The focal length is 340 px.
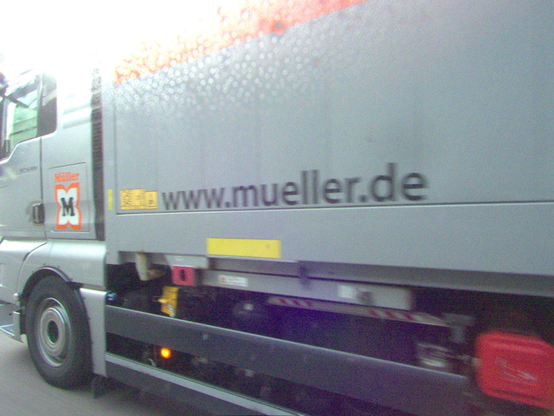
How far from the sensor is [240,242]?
183 cm

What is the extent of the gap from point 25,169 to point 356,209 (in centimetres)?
319

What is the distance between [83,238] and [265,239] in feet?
5.41

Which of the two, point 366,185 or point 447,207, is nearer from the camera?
point 447,207

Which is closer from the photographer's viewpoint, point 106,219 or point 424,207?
point 424,207

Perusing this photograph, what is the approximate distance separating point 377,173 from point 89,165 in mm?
2247

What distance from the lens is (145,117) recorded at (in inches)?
88.3

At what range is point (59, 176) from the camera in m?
2.77

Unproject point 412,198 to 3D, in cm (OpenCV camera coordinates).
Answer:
(57, -4, 149)

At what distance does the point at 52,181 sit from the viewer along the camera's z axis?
2925 millimetres

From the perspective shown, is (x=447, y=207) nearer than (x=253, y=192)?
Yes

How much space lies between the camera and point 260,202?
6.04ft

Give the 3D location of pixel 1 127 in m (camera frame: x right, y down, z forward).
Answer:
(-2.93, -0.82, 3.46)

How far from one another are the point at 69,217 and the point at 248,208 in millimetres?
1929

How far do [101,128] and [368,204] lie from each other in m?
2.02

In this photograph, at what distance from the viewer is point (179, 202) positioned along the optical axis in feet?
6.90

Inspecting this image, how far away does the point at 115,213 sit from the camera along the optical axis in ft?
7.82

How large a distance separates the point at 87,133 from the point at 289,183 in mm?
1941

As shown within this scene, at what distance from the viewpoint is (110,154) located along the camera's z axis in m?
2.43

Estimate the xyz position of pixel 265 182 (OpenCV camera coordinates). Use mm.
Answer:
(-58, -122, 1706)

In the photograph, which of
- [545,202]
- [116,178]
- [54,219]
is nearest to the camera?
[545,202]

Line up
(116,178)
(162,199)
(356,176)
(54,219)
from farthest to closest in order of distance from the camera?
(54,219) → (116,178) → (162,199) → (356,176)

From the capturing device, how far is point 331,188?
1.62 m
